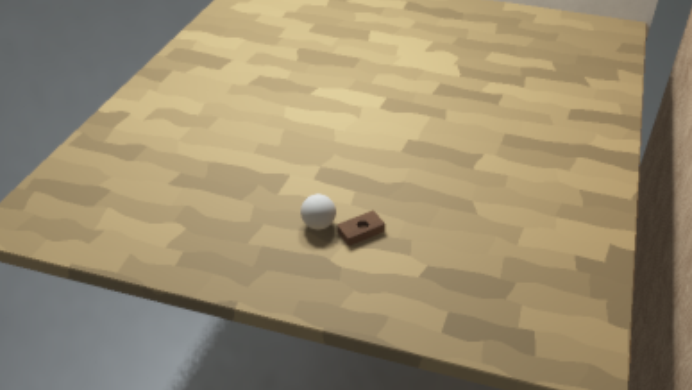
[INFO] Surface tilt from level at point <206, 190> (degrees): 0 degrees
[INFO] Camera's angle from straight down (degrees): 49 degrees
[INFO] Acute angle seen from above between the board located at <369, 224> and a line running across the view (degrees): 29 degrees
